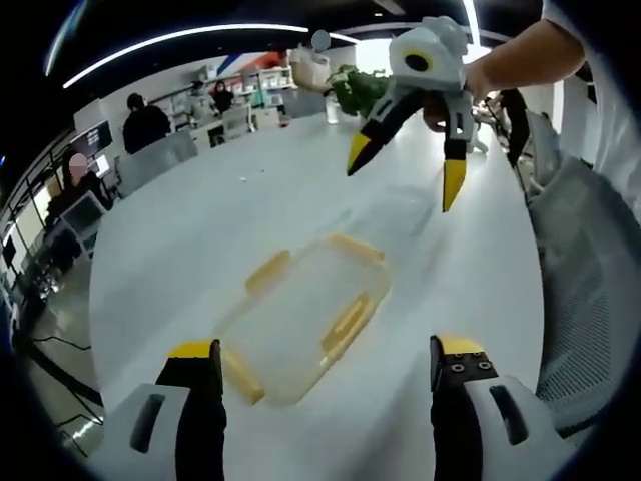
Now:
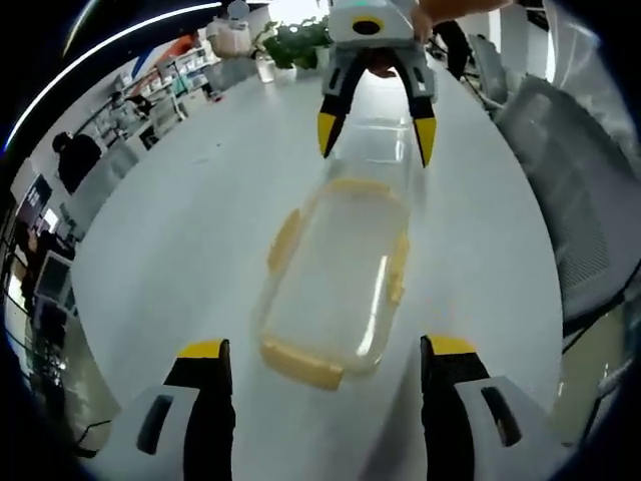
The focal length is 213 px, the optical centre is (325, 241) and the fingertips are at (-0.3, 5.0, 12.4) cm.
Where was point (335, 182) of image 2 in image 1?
[335, 236]
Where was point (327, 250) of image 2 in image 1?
[299, 291]
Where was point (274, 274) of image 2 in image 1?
[250, 296]
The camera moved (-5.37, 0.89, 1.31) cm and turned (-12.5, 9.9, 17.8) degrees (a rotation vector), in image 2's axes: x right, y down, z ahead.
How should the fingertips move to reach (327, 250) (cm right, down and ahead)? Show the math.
In image 1: (299, 291)
Lens distortion: small
Without the rotation = (299, 291) rotated by (12.5, -9.9, -17.8) degrees = (272, 256)
Parallax in x = 272 - 327 = -55 px
Pixels from centre = 272 - 325 = -53 px
Depth = (focal length × move right - pixels from centre × move ahead) / parallax = (213 × (-5.37) - (-53) × 1.31) / (-55) = (-1143.81 - (-69.43)) / (-55) = -1074.38 / (-55) = 19.5 cm
Right of the camera = (x - centre x) × depth / focal length = (327 - 325) × 19.5 / 213 = 0.2 cm
Down from the camera = (y - centre y) × depth / focal length = (250 - 241) × 19.5 / 213 = 0.8 cm
Offset = (right, down, depth) - fingertips = (0.2, 0.8, 19.5) - (-0.3, 5.0, 12.4) = (0.5, -4.2, 7.1) cm
Between the fingers? no
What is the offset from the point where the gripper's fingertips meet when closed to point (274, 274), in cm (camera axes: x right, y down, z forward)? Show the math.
In image 1: (250, 296)
Lens distortion: small
Without the rotation = (250, 296) rotated by (12.5, -9.9, -17.8) degrees = (225, 277)
Parallax in x = 225 - 274 = -49 px
Pixels from centre = 225 - 325 = -100 px
Depth = (focal length × move right - pixels from centre × move ahead) / parallax = (213 × (-5.37) - (-100) × 1.31) / (-49) = (-1143.81 - (-131)) / (-49) = -1012.81 / (-49) = 20.7 cm
Right of the camera ≈ -5.1 cm
Down from the camera ≈ 3.3 cm
Offset = (right, down, depth) - fingertips = (-5.1, 3.3, 20.7) - (-0.3, 5.0, 12.4) = (-4.8, -1.7, 8.3) cm
Between the fingers? no
